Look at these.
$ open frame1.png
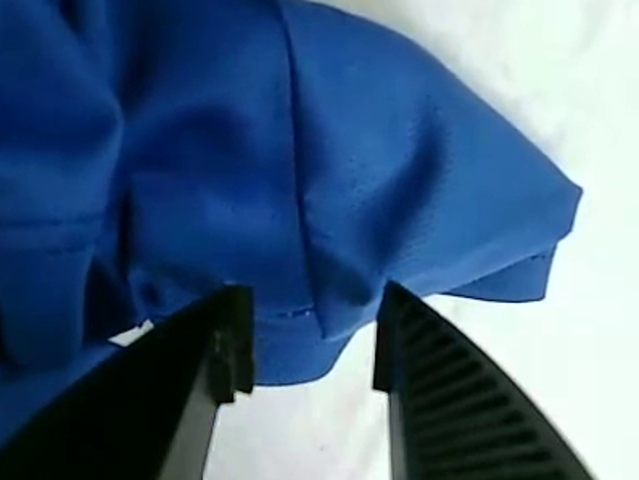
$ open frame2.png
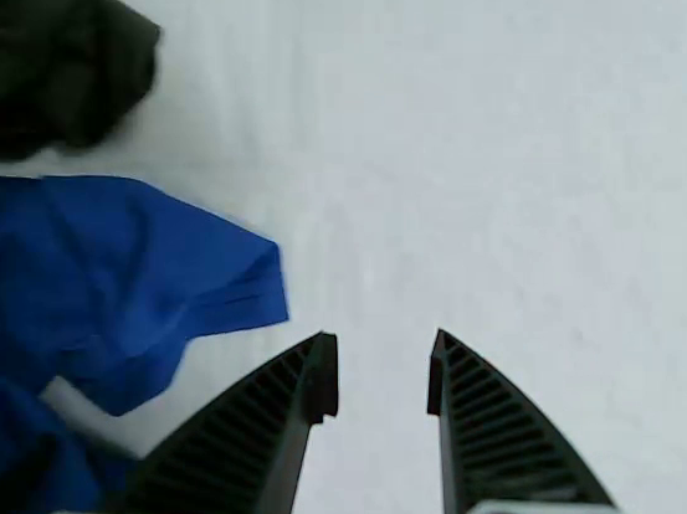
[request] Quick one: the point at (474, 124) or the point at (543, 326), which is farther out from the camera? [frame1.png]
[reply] The point at (543, 326).
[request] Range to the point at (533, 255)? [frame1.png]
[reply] Looks like 15.4 cm.
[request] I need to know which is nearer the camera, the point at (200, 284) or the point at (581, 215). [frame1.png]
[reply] Pretty sure it's the point at (200, 284).
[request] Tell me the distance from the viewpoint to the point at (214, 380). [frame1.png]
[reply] Its depth is about 12.0 cm.
